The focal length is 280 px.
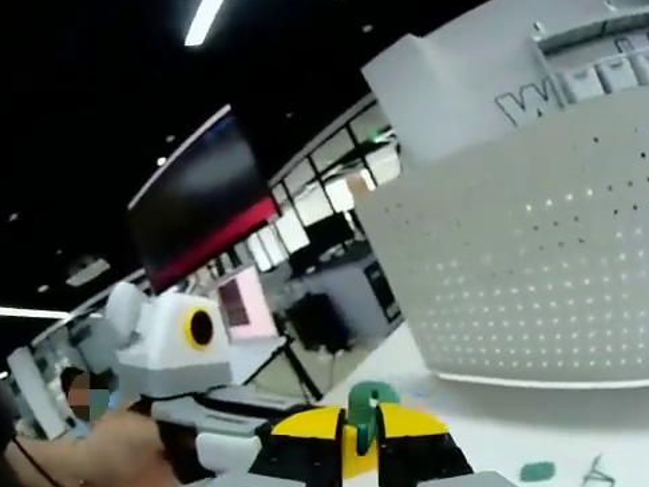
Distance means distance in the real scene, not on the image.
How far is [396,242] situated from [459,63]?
2725mm

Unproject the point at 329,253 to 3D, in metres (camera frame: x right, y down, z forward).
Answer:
(0.059, 0.110, 3.131)

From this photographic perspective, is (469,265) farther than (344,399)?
No

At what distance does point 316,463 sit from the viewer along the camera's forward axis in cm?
5.9

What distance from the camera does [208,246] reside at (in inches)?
30.17

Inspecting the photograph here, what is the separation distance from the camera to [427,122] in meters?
2.458

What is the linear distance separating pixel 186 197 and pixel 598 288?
919 millimetres

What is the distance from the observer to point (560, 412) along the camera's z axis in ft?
0.763

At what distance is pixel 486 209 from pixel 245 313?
78.1cm

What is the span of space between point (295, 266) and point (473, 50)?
2.942 m

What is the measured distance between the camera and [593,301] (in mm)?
216

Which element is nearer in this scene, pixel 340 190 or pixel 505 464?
pixel 505 464

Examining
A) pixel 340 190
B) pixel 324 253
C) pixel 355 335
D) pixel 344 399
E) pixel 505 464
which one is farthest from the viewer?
pixel 340 190

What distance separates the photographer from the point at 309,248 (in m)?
3.114

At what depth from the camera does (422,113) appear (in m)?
2.461

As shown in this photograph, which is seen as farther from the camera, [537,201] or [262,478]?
[537,201]

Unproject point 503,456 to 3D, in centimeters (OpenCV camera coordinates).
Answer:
(22.3, 27.1, 23.1)

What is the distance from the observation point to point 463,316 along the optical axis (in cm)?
38.3

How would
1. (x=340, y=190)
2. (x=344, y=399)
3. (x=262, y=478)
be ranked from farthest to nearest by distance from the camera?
(x=340, y=190)
(x=344, y=399)
(x=262, y=478)

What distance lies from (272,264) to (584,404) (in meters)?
5.604

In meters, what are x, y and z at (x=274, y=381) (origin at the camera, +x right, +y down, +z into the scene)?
(-0.559, 1.443, 2.722)

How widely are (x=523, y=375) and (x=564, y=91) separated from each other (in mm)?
2033

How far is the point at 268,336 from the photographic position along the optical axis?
80.7cm
